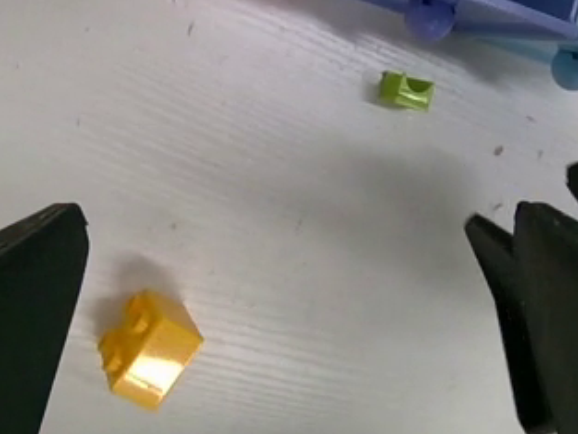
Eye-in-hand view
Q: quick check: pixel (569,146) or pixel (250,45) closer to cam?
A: pixel (250,45)
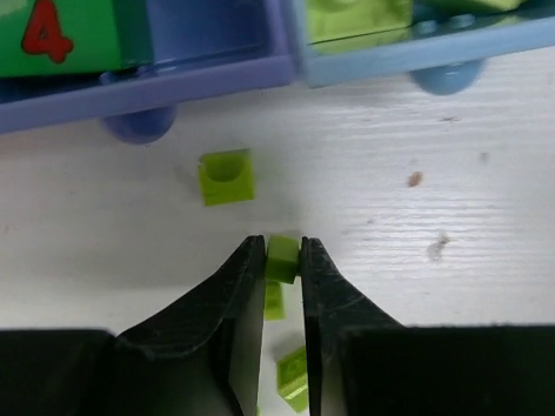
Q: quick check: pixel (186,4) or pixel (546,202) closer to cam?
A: pixel (186,4)
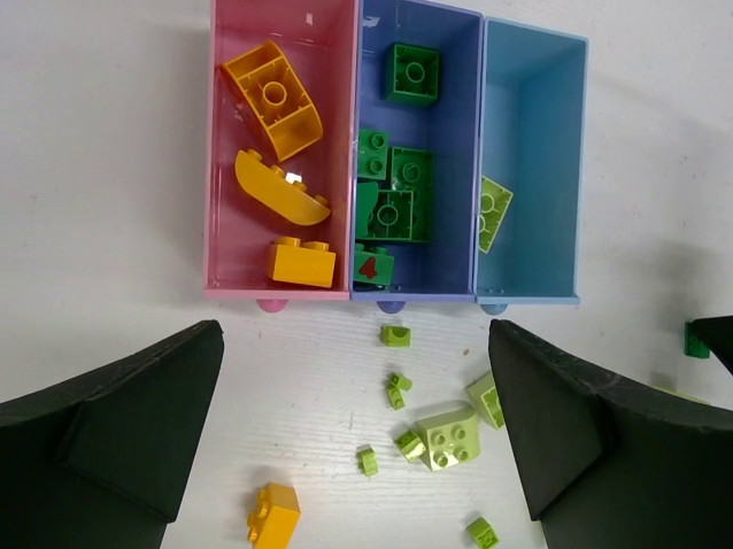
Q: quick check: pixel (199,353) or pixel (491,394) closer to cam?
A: pixel (199,353)
